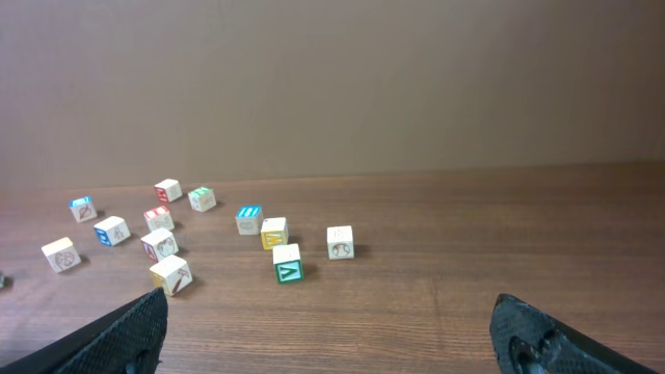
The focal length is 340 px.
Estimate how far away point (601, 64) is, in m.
0.512
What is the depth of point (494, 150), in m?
0.586
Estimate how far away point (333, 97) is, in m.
0.570
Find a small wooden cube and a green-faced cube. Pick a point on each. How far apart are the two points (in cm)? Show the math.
Small wooden cube: pixel (171, 274), depth ≈ 36.8 cm
Green-faced cube: pixel (287, 263), depth ≈ 36.9 cm
Gap in the image plane ≈ 12.7 cm
Depth gap = 36.9 − 36.8 = 0.1 cm
Total distance = √(gap in the image plane² + depth gap²) = √(12.7² + 0.1²) = 12.7 cm
